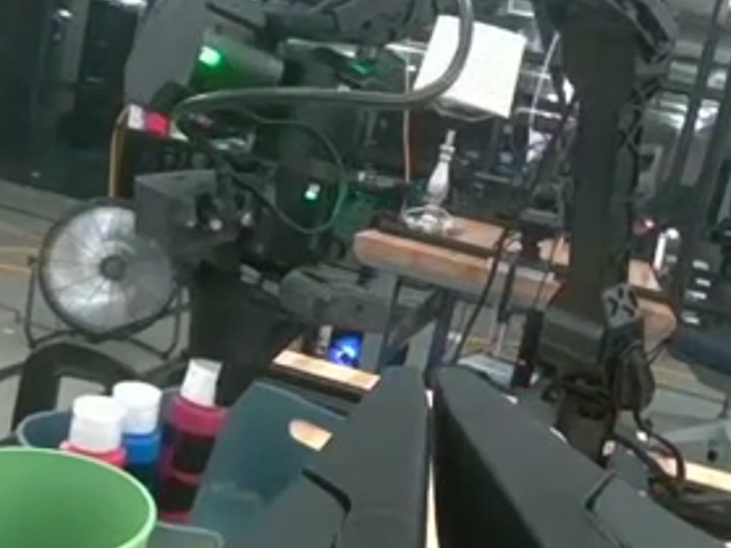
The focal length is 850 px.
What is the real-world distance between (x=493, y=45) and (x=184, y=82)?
190.8cm

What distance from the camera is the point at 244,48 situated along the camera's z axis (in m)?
0.441

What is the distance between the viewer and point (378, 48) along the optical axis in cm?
48.3

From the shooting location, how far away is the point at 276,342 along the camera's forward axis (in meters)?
0.506

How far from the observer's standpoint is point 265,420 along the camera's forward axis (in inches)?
23.81

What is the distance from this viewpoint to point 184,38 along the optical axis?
1.435ft

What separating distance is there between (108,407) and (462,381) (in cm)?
38.7

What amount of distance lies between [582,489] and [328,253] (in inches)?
17.06

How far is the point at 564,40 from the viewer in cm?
65.9

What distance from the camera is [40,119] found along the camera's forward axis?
455.5cm

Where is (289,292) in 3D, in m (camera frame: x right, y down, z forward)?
(-0.042, 0.010, 0.473)

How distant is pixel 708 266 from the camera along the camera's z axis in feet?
7.918

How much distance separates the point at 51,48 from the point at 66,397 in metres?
4.236

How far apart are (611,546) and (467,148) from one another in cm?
254.6

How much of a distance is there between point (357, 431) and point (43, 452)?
11.25 inches

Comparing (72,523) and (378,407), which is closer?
(378,407)

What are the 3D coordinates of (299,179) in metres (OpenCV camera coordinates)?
(-0.037, -0.054, 0.480)

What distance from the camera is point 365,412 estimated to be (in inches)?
3.52

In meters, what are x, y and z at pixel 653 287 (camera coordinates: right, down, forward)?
(0.824, 0.037, 2.421)
